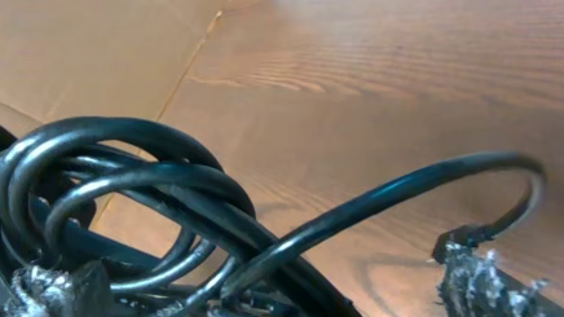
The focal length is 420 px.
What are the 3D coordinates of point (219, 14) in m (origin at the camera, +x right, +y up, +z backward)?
(-0.166, 0.380, -1.094)

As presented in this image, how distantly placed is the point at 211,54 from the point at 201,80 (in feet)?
0.25

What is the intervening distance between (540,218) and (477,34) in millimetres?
251

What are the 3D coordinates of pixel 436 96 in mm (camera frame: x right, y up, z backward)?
(190, 77, -523)

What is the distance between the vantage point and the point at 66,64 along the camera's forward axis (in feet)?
2.95

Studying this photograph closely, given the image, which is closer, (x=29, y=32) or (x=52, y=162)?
(x=52, y=162)

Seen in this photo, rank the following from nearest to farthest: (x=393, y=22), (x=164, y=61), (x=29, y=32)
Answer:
(x=393, y=22), (x=29, y=32), (x=164, y=61)

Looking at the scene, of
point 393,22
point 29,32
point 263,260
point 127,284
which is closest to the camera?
point 263,260

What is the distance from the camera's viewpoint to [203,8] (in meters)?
1.07

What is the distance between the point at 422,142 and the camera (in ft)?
1.66

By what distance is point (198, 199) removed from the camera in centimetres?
10.2

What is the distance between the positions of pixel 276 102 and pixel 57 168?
642mm

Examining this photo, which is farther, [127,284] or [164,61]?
[164,61]

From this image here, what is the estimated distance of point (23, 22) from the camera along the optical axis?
2.720 ft

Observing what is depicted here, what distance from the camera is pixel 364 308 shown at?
457mm

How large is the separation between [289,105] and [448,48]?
26.8 centimetres

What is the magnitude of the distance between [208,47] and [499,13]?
70.1cm

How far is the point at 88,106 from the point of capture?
3.117ft

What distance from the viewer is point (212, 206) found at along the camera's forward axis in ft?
0.34

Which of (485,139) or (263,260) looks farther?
(485,139)

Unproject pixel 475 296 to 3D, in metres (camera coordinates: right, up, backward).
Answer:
(0.035, -0.025, -0.078)

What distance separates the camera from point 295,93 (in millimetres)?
715

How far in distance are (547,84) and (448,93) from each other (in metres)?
0.10
